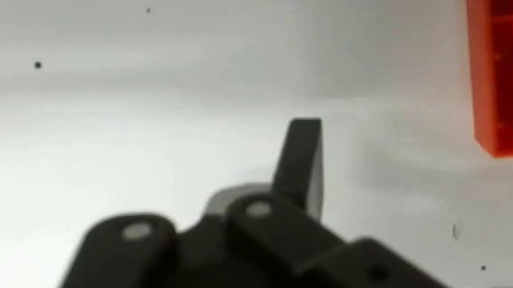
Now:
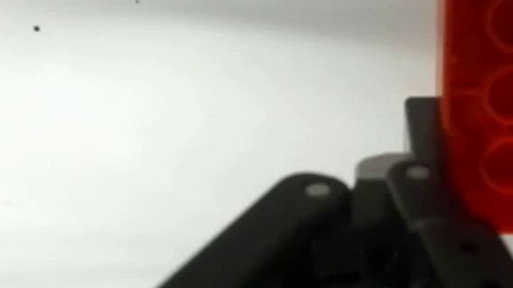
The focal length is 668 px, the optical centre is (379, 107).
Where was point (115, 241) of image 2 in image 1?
out of view
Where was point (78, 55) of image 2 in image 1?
[88, 88]
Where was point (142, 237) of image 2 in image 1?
out of view
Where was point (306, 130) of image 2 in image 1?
[364, 127]
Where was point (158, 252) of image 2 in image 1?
out of view
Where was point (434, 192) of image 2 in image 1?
on the gripper
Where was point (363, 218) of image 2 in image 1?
on the gripper
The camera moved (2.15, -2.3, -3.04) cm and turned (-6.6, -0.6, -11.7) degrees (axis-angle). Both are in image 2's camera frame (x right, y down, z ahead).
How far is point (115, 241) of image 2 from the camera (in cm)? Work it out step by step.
Match in image 1: out of view, so can't triangulate
Depth ≈ 21.8 cm
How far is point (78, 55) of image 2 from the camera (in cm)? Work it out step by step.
Match in image 1: (88, 88)
Lens distortion: small
Without the rotation = (88, 88) rotated by (6.6, 0.6, 11.7) degrees = (110, -48)
Disparity in y = -48 - 55 = -103 px
Pixels from centre = -48 - 107 = -155 px
Depth = (focal length × move down - pixels from centre × move ahead) / disparity = (668 × (-2.3) - (-155) × (-3.04)) / (-103) = (-1536.4 - 471.2) / (-103) = -2007.6 / (-103) = 19.5 cm
